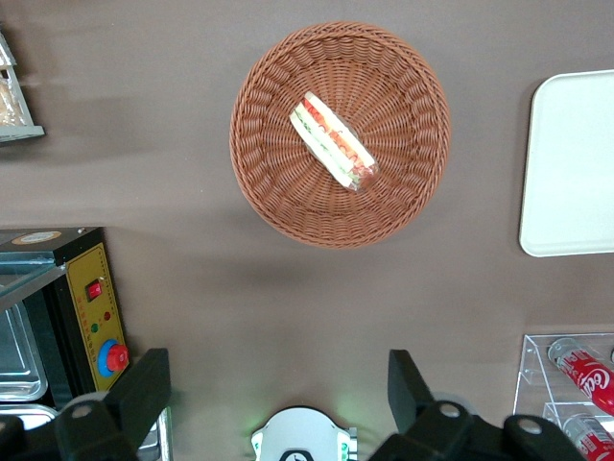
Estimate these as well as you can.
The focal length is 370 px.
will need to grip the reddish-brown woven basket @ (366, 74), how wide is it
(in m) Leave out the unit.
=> 0.289
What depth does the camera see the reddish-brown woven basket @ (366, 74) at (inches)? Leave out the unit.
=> 20.0
